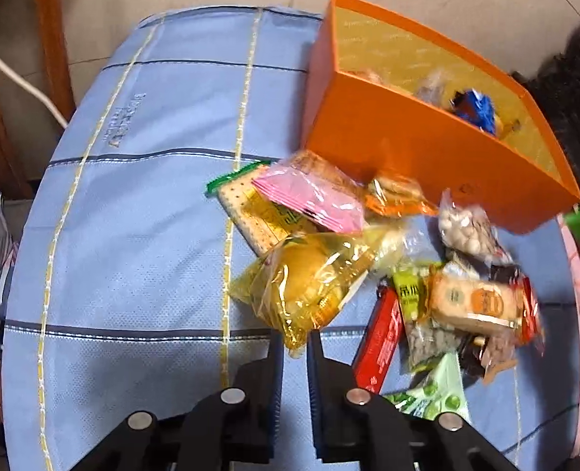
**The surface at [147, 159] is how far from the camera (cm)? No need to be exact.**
Looks like 25cm.

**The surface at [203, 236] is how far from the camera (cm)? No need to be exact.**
Looks like 23cm.

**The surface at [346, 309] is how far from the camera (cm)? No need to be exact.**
Looks like 23cm.

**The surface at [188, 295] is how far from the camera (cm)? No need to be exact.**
Looks like 21cm.

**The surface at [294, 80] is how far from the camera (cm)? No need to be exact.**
Looks like 33cm.

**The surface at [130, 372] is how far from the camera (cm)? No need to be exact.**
Looks like 18cm.

